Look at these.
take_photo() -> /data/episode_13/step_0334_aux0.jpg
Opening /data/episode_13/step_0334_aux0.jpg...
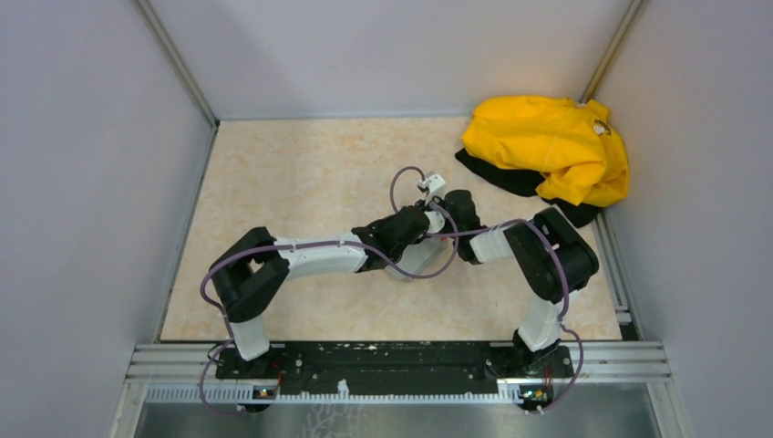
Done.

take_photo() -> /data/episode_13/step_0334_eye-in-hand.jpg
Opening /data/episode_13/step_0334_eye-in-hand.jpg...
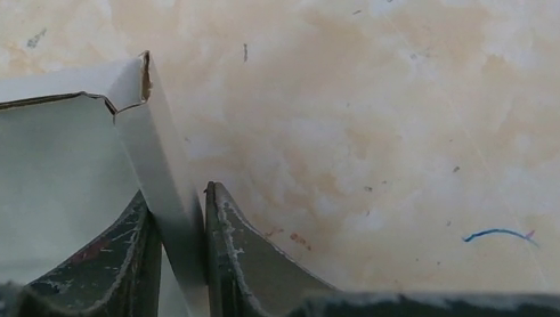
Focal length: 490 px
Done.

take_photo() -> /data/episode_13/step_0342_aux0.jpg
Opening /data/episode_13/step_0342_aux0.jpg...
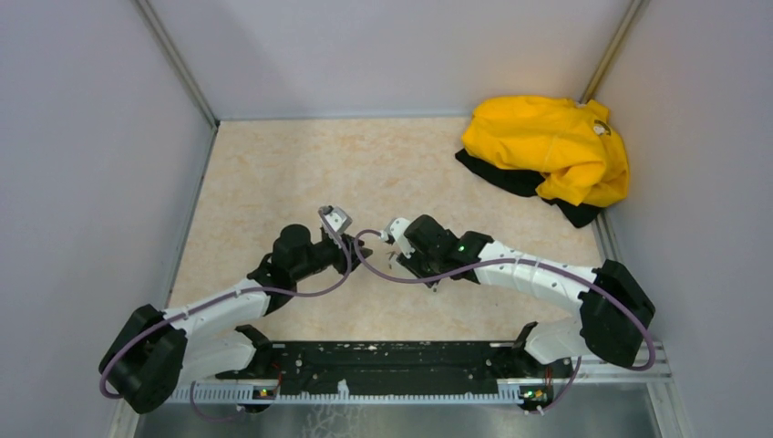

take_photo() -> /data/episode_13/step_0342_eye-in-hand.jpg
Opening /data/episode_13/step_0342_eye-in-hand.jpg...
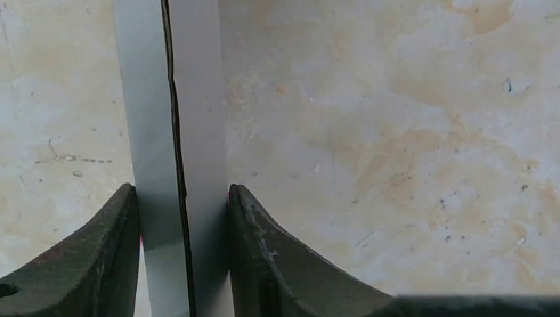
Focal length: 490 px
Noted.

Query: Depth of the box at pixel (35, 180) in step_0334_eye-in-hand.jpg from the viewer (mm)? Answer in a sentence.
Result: From where the picture was taken, the box at pixel (35, 180) in step_0334_eye-in-hand.jpg is about 142 millimetres away.
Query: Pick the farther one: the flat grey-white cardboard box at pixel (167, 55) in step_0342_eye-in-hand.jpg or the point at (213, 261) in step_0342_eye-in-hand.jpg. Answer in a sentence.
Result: Between the flat grey-white cardboard box at pixel (167, 55) in step_0342_eye-in-hand.jpg and the point at (213, 261) in step_0342_eye-in-hand.jpg, the greater distance from the camera belongs to the point at (213, 261) in step_0342_eye-in-hand.jpg.
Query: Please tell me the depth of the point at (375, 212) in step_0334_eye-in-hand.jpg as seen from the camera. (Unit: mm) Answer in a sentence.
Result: Measured from the camera, the point at (375, 212) in step_0334_eye-in-hand.jpg is 172 millimetres away.
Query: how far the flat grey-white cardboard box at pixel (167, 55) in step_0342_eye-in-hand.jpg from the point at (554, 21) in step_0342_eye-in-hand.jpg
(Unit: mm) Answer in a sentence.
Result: The distance of the flat grey-white cardboard box at pixel (167, 55) in step_0342_eye-in-hand.jpg from the point at (554, 21) in step_0342_eye-in-hand.jpg is about 190 millimetres.
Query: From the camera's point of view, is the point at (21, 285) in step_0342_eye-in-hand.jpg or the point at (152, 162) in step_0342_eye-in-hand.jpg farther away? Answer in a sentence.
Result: Of the point at (152, 162) in step_0342_eye-in-hand.jpg and the point at (21, 285) in step_0342_eye-in-hand.jpg, the one with the larger depth is the point at (152, 162) in step_0342_eye-in-hand.jpg.
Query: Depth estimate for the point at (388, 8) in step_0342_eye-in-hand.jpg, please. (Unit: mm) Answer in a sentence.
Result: The range from the camera to the point at (388, 8) in step_0342_eye-in-hand.jpg is 209 millimetres.
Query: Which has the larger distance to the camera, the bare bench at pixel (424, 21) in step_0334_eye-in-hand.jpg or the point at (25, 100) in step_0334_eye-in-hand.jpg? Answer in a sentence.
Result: For the bare bench at pixel (424, 21) in step_0334_eye-in-hand.jpg versus the point at (25, 100) in step_0334_eye-in-hand.jpg, the deeper object is the bare bench at pixel (424, 21) in step_0334_eye-in-hand.jpg.
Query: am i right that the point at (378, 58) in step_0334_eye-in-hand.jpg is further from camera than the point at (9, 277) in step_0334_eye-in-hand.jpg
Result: yes
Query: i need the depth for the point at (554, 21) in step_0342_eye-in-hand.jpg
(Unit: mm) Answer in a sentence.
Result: The depth at the point at (554, 21) in step_0342_eye-in-hand.jpg is 229 millimetres.
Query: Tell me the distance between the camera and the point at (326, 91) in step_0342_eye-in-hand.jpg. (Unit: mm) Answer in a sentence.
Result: The point at (326, 91) in step_0342_eye-in-hand.jpg lies at roughly 217 millimetres from the camera.
